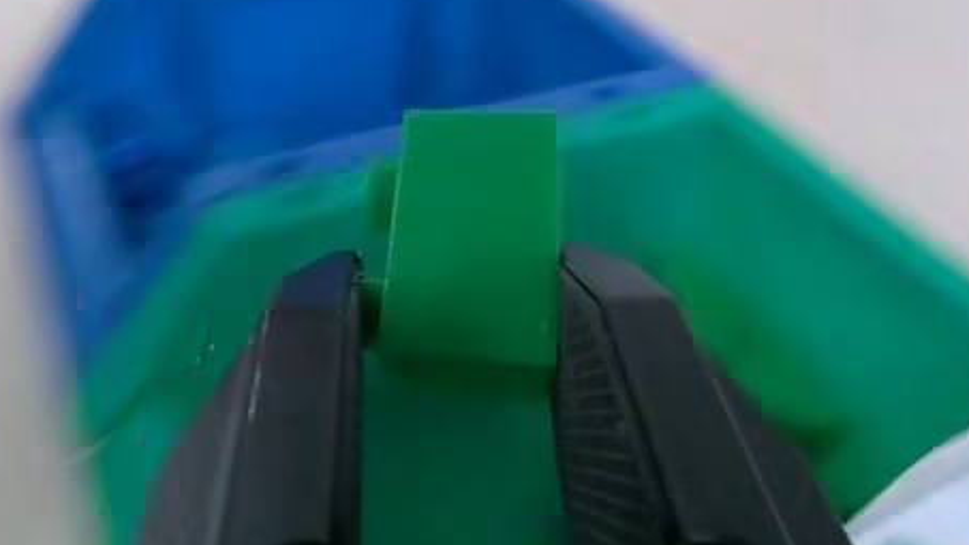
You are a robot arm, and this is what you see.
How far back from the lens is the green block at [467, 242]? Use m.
0.093 meters

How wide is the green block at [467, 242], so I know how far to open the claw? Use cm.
1.9 centimeters

